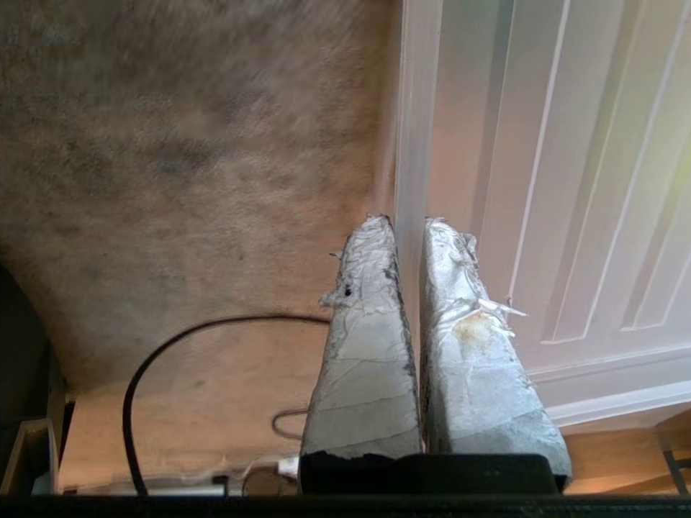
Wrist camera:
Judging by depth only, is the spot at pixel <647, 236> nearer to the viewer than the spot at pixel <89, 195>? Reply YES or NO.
YES
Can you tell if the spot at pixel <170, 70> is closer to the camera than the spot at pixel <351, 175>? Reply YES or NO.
YES
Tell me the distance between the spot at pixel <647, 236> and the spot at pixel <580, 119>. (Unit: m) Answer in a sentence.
The spot at pixel <647, 236> and the spot at pixel <580, 119> are 0.077 meters apart.
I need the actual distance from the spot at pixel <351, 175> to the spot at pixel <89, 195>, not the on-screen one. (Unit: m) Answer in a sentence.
The segment joining the spot at pixel <351, 175> and the spot at pixel <89, 195> has a length of 0.172 meters.
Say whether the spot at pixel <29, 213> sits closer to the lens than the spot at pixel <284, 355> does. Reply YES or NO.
YES
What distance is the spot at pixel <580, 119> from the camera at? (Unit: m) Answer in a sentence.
From the viewpoint of this photo, the spot at pixel <580, 119> is 0.194 meters away.
